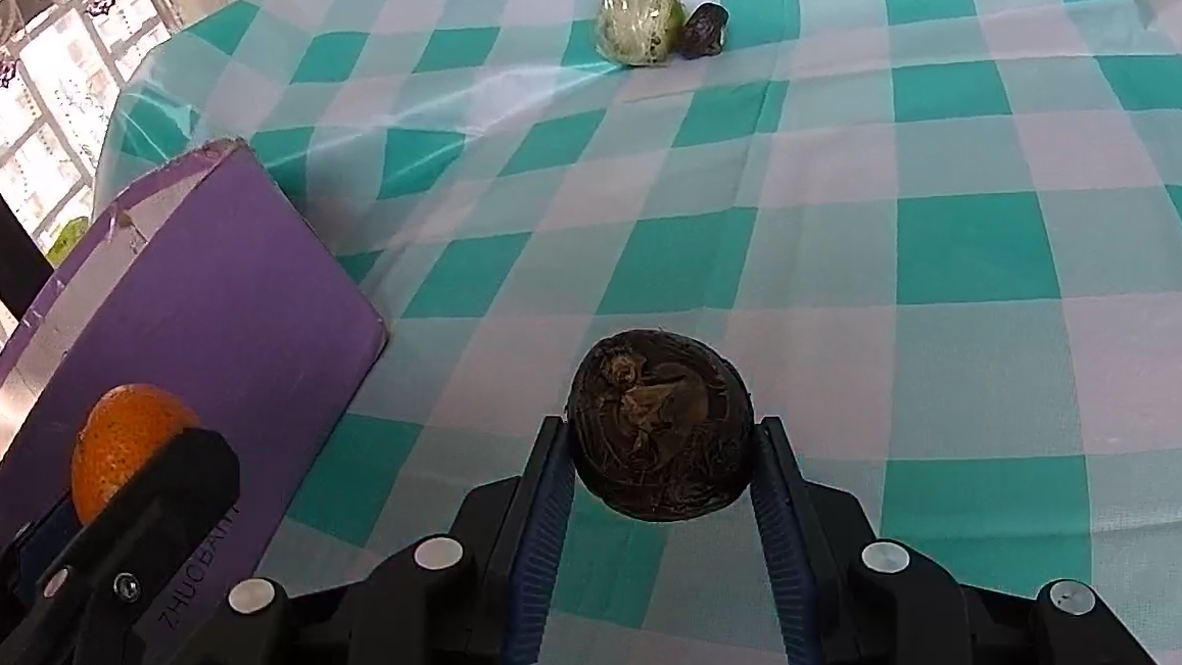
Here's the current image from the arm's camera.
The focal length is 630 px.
Q: Sweeping a ruler's edge bottom-to-top across the picture, which object does it meet first, the dark brown wrinkled fruit at (659, 422) or the wrapped green fruit at (643, 20)?
A: The dark brown wrinkled fruit.
Q: With depth measured from the camera, does `depth(the dark brown wrinkled fruit at (659, 422)) > depth(the small dark fruit at (706, 29))` hold?
A: No.
Q: Judging sizes from this photo as if everything were the same distance away, would you underestimate or overestimate the size of the dark brown wrinkled fruit at (659, 422) relative to the wrapped green fruit at (643, 20)?
A: Overestimate.
